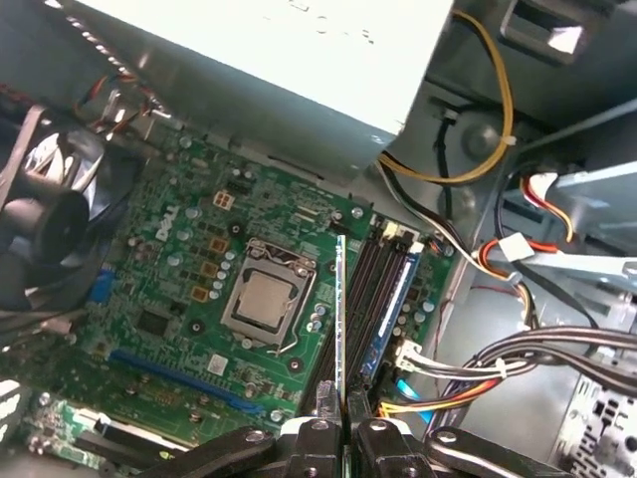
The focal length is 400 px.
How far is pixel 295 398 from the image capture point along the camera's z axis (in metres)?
0.284

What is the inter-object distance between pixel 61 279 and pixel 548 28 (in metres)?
0.252

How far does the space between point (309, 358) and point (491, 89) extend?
9.00 inches

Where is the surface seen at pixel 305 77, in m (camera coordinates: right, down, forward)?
(-0.004, -0.060, 0.142)

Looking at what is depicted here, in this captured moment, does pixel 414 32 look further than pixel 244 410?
No

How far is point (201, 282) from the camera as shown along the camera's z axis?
0.280 m

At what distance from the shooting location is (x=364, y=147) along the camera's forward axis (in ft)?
0.574

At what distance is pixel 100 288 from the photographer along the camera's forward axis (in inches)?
10.49

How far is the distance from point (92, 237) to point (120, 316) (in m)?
0.082

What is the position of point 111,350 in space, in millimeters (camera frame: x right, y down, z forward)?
(-144, 74, 274)

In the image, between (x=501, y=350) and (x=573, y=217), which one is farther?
(x=573, y=217)

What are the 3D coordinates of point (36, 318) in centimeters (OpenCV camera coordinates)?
(-13.5, 3.5, 18.7)

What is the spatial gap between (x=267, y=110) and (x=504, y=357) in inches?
7.82

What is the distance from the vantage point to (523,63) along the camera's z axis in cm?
22.6

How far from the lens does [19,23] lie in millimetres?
150

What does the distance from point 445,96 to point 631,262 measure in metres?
0.188

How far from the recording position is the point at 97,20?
147 mm

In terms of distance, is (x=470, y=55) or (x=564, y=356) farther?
(x=470, y=55)

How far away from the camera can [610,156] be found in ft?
0.649

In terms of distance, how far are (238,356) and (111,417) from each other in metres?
0.091

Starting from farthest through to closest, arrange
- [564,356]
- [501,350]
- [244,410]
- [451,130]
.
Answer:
[451,130]
[244,410]
[501,350]
[564,356]

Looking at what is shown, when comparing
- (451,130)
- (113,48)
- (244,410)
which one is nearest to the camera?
(113,48)

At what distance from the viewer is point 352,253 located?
0.934ft
